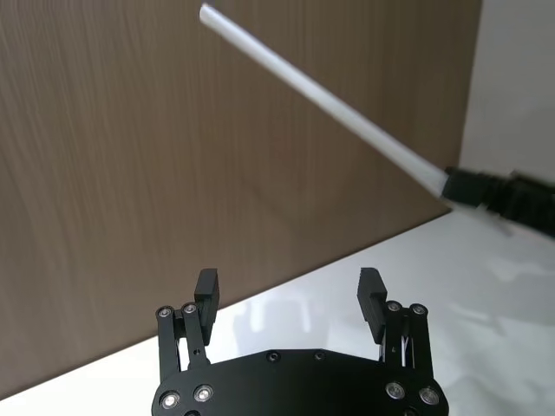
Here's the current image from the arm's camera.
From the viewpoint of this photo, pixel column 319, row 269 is 56.6 centimeters away.
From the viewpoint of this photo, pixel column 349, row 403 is 11.0 centimeters away.
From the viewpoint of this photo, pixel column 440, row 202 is 74.6 centimeters away.
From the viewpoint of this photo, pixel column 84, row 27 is 30.3 centimeters away.
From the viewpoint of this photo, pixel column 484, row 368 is 36.3 centimeters away.
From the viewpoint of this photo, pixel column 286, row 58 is 42.6 centimeters away.
